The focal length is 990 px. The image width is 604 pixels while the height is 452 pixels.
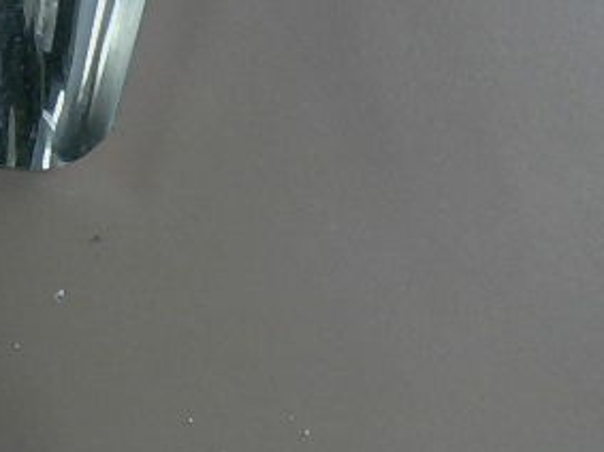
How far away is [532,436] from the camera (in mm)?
312

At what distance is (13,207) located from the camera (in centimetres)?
30.9

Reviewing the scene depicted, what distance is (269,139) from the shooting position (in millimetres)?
313

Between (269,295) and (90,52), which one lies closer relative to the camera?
(90,52)

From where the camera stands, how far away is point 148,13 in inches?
12.33

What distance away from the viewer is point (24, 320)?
1.010 feet

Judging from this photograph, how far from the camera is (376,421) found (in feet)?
1.019

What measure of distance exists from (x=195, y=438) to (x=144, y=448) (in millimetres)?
16

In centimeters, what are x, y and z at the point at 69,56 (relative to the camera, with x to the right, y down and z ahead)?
(-6.6, -4.8, 28.9)

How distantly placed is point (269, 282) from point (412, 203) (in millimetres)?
52

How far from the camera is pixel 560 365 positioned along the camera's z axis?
31.3 centimetres

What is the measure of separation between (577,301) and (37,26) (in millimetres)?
184

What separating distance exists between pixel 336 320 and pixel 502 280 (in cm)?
5.5

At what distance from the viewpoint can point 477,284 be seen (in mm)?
314

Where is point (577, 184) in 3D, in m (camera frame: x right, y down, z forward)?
(0.088, -0.013, 0.316)

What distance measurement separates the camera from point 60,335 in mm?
308

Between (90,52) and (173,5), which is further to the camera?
(173,5)

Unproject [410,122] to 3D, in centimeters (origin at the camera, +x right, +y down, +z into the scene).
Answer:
(3.4, -3.3, 31.5)

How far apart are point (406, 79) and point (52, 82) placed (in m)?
0.108

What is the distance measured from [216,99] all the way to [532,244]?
0.361 ft

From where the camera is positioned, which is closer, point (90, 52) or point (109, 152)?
point (90, 52)
